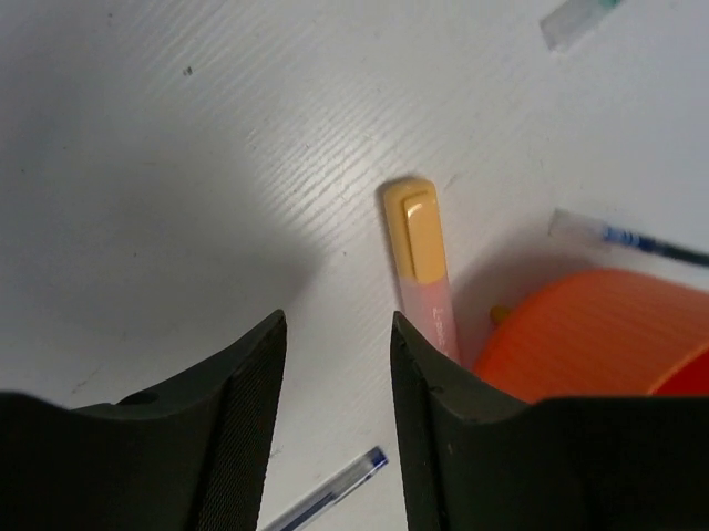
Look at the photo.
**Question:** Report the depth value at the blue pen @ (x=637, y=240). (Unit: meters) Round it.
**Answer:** 0.24m

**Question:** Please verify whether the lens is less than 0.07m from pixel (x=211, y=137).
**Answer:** no

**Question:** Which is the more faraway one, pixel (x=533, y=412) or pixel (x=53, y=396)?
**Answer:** pixel (x=53, y=396)

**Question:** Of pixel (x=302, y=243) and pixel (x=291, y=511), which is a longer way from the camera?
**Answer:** pixel (x=291, y=511)

